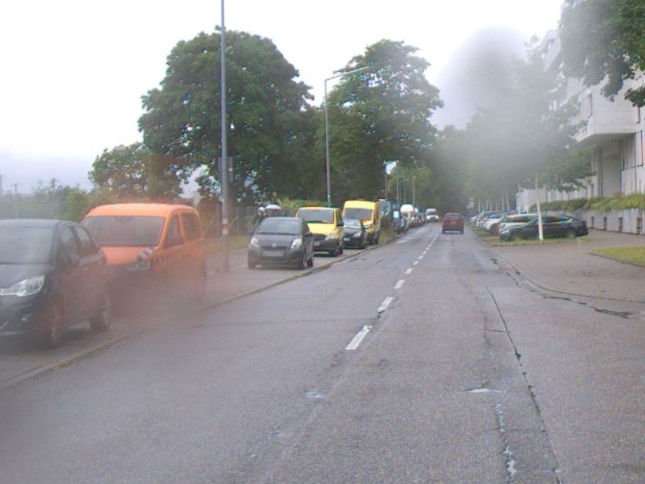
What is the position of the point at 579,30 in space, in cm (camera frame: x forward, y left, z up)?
(2819, -576, 454)

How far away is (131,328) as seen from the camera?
19102mm

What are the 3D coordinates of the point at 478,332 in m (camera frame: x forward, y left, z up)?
(16.69, -2.05, -1.13)

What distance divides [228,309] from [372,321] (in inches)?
172

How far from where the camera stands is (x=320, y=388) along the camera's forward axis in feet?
38.1

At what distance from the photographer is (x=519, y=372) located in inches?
487

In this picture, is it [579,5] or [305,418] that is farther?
[579,5]

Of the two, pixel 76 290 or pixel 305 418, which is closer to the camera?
pixel 305 418

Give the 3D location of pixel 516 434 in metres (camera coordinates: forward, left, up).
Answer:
(8.97, -1.37, -1.30)

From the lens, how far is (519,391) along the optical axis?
11.4 m

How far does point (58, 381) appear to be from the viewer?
1360 centimetres

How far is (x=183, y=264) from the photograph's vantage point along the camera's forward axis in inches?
903

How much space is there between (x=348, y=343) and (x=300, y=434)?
6.25 m

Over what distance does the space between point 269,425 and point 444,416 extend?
1.38 metres

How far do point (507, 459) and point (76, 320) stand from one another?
9892 millimetres

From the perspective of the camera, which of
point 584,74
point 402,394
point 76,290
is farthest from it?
point 584,74

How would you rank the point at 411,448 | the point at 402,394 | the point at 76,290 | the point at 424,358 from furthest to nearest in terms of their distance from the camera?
the point at 76,290 > the point at 424,358 > the point at 402,394 > the point at 411,448

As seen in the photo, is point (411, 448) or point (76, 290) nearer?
point (411, 448)

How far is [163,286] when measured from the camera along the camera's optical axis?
21.6m

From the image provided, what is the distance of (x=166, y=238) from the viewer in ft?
73.0

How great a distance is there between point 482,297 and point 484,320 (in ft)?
19.2

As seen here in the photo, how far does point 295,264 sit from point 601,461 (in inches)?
1200

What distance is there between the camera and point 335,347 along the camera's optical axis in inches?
597
